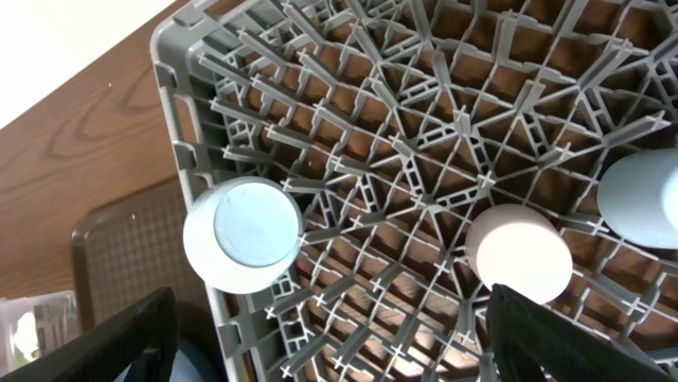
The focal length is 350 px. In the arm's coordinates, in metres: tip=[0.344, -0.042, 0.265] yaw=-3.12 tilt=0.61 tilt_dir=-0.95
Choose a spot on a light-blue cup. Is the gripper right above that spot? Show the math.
Light-blue cup: at (639, 181)
Spot straight below the gripper: (435, 241)
Error right in the image ≈ 0.139 m
Error up in the image ≈ 0.050 m
Image right, in the arm's axes = (cos(yaw), sin(yaw)) = (cos(-3.12), sin(-3.12)) = (-1.000, -0.022)
Image up, in the arm's axes = (-sin(yaw), cos(yaw)) = (0.022, -1.000)
Move = error right × image right + error up × image up = 0.139 × (-1.000, -0.022) + 0.050 × (0.022, -1.000) = (-0.138, -0.053) m
New position = tip + move = (0.344, -0.042) + (-0.138, -0.053) = (0.206, -0.095) m
Length of the move = √((-0.138)² + (-0.053)²) = 0.148 m
Lined up (within 0.02 m)? 0.148 ≥ 0.02, so no
